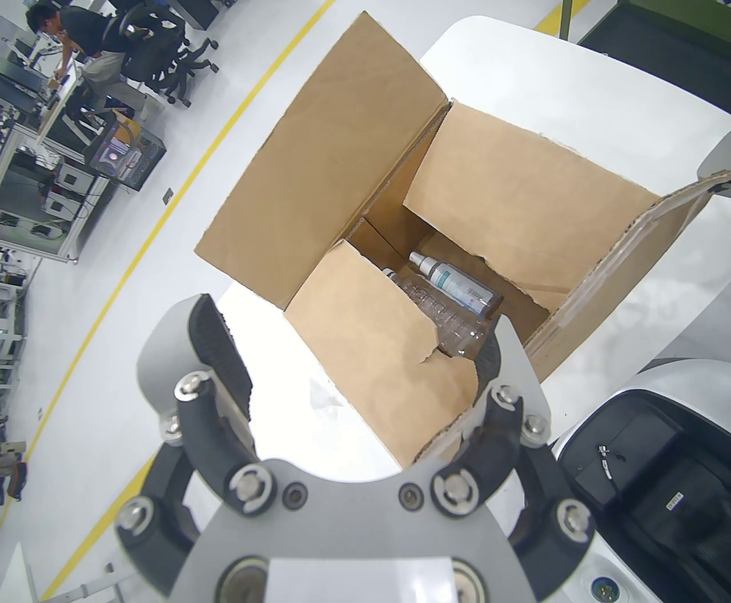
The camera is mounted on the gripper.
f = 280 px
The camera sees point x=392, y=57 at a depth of 26.0 centimetres.
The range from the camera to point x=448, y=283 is 37.0 centimetres.
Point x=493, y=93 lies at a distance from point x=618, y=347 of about 43.0 centimetres.
